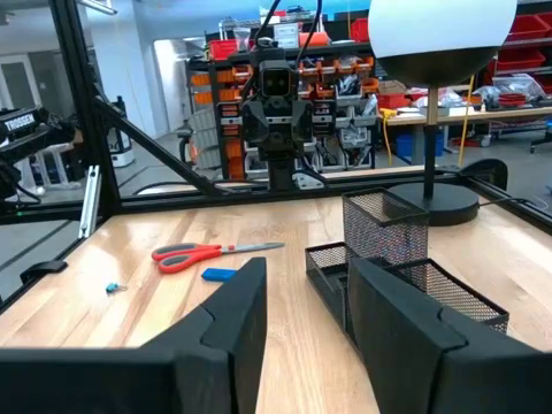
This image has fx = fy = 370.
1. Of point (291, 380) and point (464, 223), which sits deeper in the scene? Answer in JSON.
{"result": "point (464, 223)"}
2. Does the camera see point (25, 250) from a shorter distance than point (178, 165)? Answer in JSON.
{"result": false}
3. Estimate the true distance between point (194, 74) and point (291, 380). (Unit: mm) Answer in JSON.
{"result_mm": 2734}
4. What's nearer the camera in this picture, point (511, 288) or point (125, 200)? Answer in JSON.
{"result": "point (511, 288)"}
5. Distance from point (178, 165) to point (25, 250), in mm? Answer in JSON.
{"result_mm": 2614}
